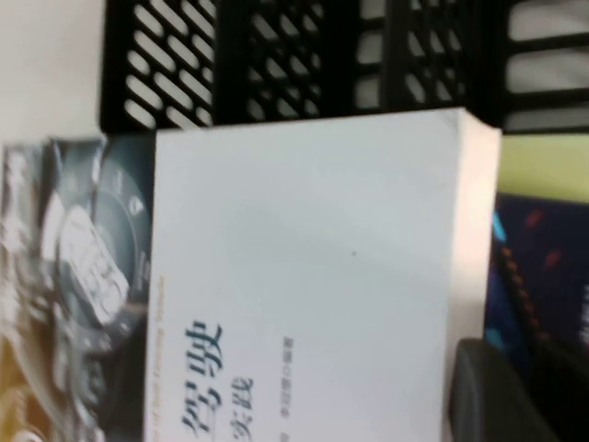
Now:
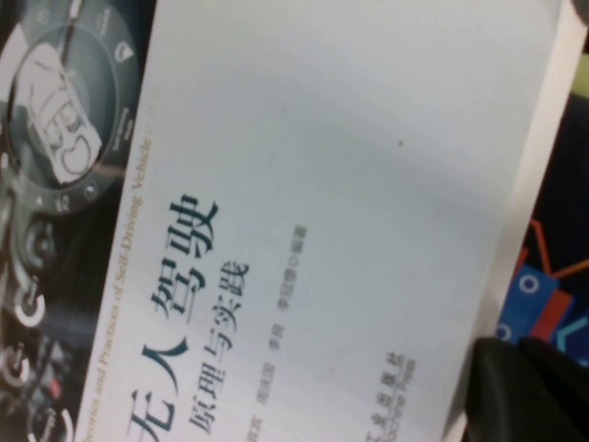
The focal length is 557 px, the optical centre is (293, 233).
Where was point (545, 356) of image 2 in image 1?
on the gripper
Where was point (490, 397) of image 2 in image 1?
on the gripper
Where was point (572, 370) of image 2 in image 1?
on the gripper
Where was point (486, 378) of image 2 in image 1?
on the gripper
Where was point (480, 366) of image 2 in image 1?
on the gripper
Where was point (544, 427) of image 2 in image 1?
on the gripper
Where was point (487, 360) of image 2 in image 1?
on the gripper
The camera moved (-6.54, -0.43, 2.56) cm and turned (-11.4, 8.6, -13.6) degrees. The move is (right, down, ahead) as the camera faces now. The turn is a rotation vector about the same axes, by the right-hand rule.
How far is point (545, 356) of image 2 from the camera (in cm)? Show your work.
Match in image 1: it moves with the camera, so can't triangulate
Depth by eye ≈ 10.5 cm
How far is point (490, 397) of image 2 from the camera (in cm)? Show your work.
Match in image 1: it moves with the camera, so can't triangulate
Depth by eye ≈ 9.7 cm
